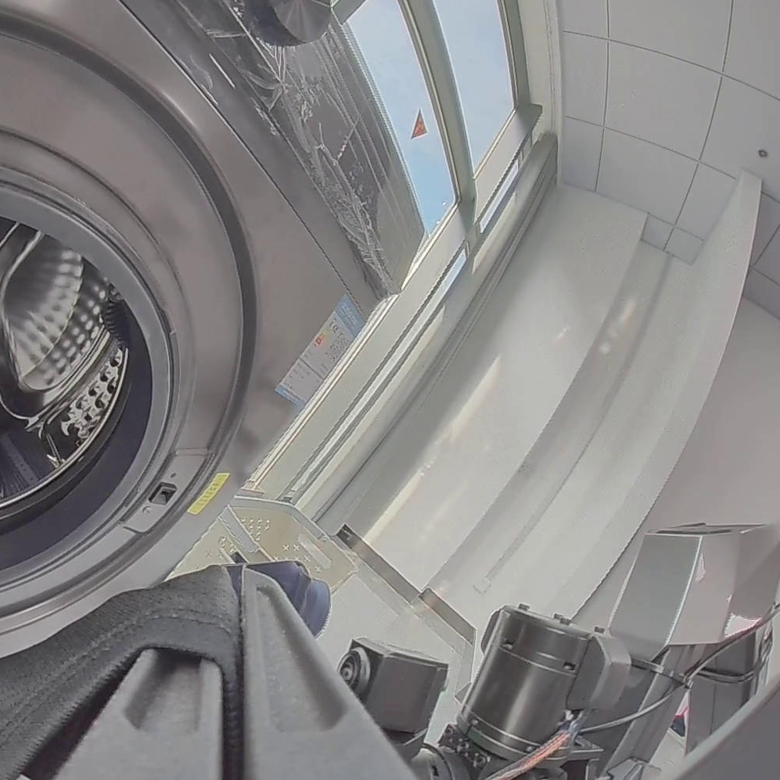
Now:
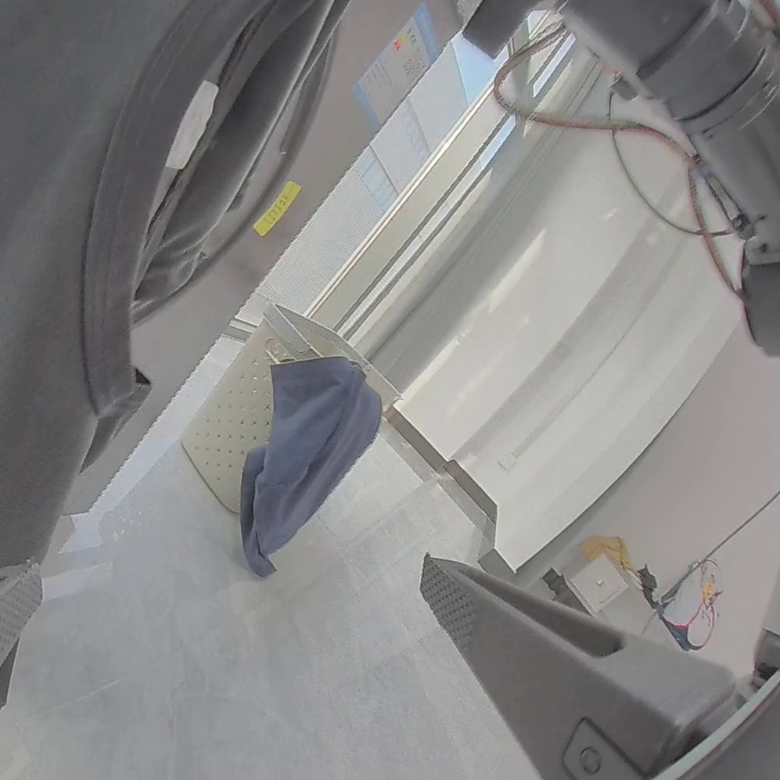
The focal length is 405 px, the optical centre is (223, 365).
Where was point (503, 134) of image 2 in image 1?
[454, 271]
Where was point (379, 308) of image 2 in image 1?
[343, 448]
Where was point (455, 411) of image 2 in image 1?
[425, 541]
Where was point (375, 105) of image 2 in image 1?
[299, 392]
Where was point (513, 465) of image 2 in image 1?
[488, 588]
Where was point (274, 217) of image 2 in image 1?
[205, 500]
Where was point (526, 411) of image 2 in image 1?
[496, 533]
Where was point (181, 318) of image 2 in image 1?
[127, 581]
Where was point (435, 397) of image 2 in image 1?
[403, 529]
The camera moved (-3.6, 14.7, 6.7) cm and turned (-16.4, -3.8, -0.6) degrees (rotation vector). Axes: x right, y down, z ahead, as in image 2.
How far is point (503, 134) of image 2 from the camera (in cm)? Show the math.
Match in image 1: (454, 271)
Lens distortion: too large to triangulate
Depth: about 164.6 cm
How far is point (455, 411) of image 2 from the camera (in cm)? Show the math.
Match in image 1: (425, 541)
Lens distortion: too large to triangulate
Depth: about 210.8 cm
